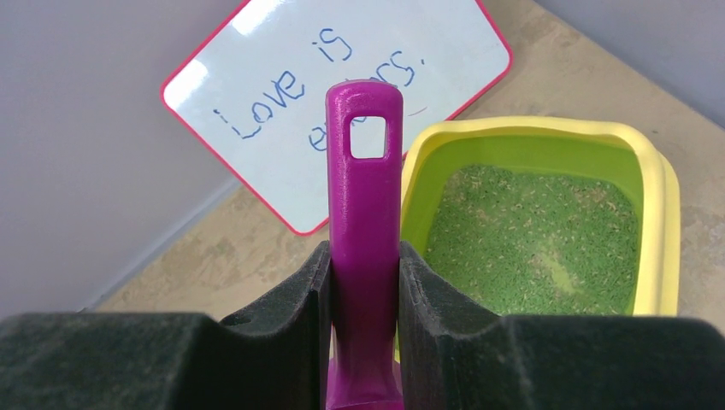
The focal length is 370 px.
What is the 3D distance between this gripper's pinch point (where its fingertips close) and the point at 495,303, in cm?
36.0

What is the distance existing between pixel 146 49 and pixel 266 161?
216 mm

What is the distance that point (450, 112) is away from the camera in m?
0.542

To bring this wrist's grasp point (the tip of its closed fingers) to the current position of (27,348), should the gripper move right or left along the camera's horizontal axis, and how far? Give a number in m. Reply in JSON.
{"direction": "left", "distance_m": 0.029}

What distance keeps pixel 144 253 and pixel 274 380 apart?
0.868 metres

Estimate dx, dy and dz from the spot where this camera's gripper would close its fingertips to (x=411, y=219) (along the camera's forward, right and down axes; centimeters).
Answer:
(32.7, 5.6, -0.5)

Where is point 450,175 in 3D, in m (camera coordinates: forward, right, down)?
(0.521, 0.113, -0.050)

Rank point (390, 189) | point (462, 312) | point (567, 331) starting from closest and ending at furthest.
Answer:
point (567, 331), point (462, 312), point (390, 189)

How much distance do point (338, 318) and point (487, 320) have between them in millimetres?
60

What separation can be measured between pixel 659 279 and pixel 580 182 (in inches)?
7.65

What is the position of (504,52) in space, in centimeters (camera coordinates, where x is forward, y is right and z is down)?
(52.1, 19.1, -22.4)

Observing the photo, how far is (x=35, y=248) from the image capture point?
665 mm

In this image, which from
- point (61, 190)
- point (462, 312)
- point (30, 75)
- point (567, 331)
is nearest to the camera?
point (567, 331)

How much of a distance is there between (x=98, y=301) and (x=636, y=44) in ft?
3.586

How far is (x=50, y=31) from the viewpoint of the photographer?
439 mm

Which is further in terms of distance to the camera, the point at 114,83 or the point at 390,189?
the point at 114,83

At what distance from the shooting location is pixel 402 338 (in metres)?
0.110

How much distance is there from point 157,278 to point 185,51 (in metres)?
0.465

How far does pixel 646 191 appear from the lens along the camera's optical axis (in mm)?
302

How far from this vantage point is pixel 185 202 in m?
0.738

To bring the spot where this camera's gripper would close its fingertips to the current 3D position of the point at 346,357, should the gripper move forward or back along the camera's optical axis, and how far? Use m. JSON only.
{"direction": "back", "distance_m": 0.025}

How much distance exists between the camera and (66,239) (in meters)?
0.679

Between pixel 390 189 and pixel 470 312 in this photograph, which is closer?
pixel 470 312

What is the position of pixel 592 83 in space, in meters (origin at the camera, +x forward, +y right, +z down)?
(0.499, 0.302, -0.174)

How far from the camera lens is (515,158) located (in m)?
0.479

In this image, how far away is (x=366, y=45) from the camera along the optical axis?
502mm
